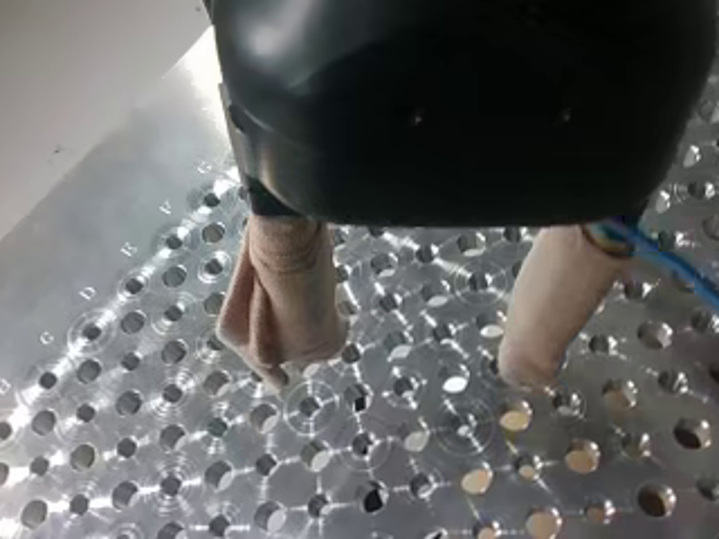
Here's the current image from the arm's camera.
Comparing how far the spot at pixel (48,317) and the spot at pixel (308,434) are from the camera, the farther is the spot at pixel (48,317).
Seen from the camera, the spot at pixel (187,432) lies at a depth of 20.4 cm.
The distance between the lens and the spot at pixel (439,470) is 18.2 cm.
